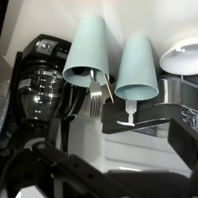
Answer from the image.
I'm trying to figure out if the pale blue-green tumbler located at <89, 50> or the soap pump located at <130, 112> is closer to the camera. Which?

the pale blue-green tumbler

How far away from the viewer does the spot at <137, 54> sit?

roughly 42.1 centimetres

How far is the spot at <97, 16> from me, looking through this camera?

roughly 39.9 centimetres

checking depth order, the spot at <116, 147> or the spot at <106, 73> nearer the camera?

the spot at <106, 73>

